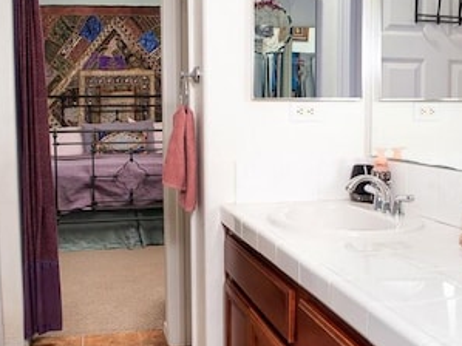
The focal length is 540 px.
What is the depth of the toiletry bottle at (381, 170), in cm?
185.4
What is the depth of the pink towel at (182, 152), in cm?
199.0
